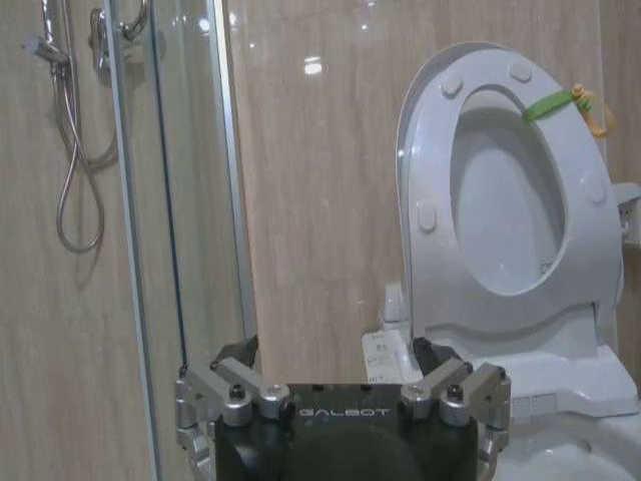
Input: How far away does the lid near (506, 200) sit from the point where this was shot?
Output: 669 mm
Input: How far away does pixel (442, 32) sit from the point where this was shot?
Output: 964 mm
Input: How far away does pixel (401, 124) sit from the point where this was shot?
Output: 668 mm
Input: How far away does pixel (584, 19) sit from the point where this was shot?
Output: 941 mm
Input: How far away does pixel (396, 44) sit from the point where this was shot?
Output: 970 mm
